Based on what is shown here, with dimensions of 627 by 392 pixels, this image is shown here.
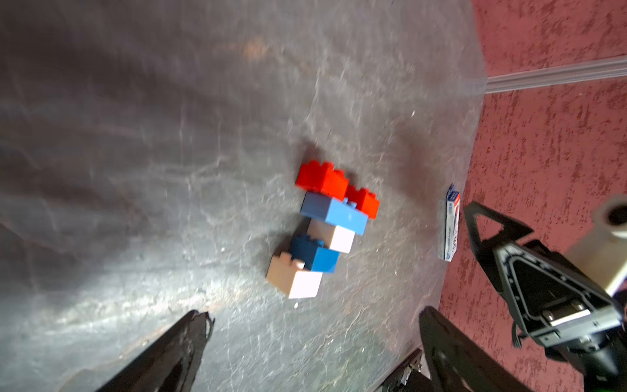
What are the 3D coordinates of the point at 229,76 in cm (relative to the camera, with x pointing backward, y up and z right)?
(-14.0, 7.0, -5.2)

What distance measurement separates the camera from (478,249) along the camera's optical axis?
0.902 ft

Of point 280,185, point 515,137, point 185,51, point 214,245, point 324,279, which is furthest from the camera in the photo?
point 515,137

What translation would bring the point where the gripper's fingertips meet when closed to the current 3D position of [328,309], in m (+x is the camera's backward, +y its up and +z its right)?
(-0.161, -0.075, 0.020)

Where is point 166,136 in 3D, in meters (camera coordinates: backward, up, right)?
(-0.122, 0.030, -0.080)

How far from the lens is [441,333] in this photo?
7.9 centimetres

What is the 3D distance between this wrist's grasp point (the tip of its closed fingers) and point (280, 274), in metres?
0.085

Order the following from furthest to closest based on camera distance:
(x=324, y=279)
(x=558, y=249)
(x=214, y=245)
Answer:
(x=558, y=249) > (x=324, y=279) > (x=214, y=245)

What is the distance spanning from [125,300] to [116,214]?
44 mm

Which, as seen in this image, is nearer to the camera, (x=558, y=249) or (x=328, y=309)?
(x=328, y=309)

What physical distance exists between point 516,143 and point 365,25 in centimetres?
70.2

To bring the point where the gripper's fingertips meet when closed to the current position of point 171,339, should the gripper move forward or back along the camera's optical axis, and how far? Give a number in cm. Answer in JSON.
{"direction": "back", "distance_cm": 1.9}

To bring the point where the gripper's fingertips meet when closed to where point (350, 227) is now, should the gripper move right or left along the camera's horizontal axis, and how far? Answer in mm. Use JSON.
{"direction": "right", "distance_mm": 36}

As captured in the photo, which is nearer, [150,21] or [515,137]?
[150,21]

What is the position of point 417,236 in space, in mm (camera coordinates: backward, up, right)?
(-433, -77, 207)

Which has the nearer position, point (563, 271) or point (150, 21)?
point (150, 21)

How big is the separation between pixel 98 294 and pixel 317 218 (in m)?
0.139

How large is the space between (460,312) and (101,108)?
89.9 cm

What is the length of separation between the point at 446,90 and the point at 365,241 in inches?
13.36

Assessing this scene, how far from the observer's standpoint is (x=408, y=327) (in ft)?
1.592

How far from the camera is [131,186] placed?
11.4cm

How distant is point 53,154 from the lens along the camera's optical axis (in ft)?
0.308

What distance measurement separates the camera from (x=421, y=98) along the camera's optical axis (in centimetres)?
35.1

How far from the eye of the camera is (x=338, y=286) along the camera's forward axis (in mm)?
265

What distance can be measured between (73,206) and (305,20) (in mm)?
185

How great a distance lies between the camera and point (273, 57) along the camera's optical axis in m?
0.159

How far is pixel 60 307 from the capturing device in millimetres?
102
